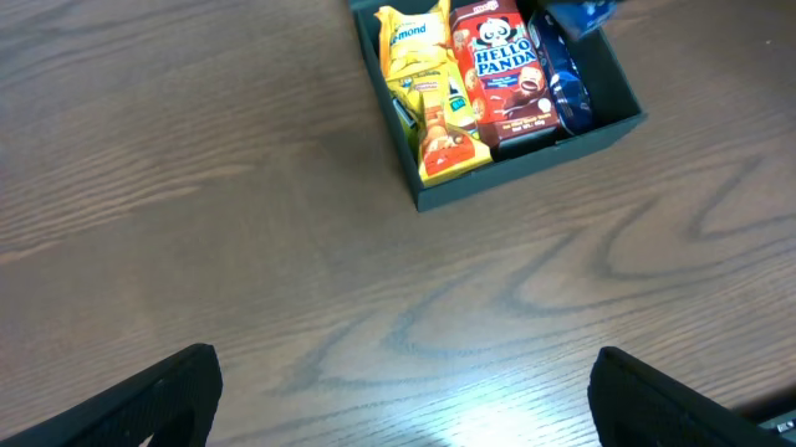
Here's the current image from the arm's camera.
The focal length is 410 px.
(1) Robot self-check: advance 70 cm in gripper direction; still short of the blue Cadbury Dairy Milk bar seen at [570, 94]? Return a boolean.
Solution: False
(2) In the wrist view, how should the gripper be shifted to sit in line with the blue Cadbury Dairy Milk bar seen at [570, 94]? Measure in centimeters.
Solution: Right by 15.9 cm / up by 1.5 cm
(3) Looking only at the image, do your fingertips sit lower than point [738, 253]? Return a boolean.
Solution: True
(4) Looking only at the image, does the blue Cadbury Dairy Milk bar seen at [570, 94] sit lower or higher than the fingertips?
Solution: Higher
